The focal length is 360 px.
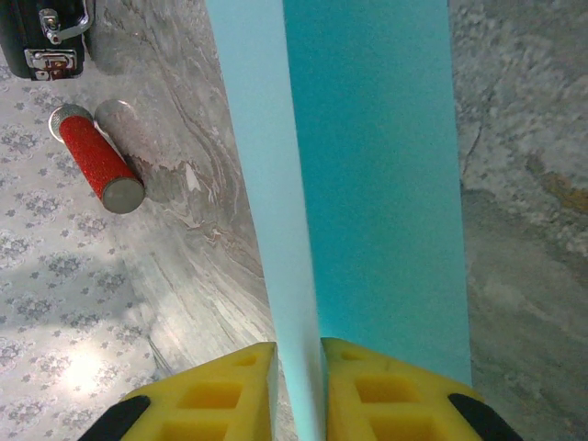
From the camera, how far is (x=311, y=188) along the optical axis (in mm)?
118

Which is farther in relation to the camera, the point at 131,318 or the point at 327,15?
the point at 131,318

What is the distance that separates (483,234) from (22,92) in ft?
2.529

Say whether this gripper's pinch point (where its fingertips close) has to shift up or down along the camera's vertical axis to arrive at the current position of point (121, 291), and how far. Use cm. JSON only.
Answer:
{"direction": "down", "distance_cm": 10.6}

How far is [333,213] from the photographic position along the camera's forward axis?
0.113 metres

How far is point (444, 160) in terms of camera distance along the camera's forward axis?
0.258ft

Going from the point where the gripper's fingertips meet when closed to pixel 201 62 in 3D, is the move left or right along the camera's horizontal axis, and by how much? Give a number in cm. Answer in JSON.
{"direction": "left", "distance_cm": 4.3}

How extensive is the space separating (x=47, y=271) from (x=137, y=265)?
0.758 ft

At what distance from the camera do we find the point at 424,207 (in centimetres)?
8.7

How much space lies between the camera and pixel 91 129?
0.409 metres

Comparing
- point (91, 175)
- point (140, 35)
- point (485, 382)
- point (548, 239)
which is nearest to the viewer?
point (548, 239)

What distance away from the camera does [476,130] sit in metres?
0.071

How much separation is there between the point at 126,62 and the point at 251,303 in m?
0.204

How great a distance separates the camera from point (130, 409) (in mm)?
60

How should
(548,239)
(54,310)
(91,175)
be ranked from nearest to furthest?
(548,239) < (91,175) < (54,310)

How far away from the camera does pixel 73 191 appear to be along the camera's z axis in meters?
0.658

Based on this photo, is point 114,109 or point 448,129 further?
point 114,109

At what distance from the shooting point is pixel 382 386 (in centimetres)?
7.1

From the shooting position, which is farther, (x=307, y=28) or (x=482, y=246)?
(x=307, y=28)

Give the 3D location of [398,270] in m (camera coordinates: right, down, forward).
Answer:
(0.029, 0.014, 0.099)

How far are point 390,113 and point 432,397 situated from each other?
61 millimetres

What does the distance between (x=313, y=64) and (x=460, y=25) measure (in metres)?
0.043

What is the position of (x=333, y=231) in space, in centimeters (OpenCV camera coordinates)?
(1.2, 0.3, 11.5)

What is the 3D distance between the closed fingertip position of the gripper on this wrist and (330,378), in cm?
2.4

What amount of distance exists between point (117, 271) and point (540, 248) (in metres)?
0.756

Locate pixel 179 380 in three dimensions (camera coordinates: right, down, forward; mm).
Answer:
(-23, 31, 70)

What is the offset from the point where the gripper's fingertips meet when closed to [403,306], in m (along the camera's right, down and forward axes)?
(0.030, -0.011, 0.008)
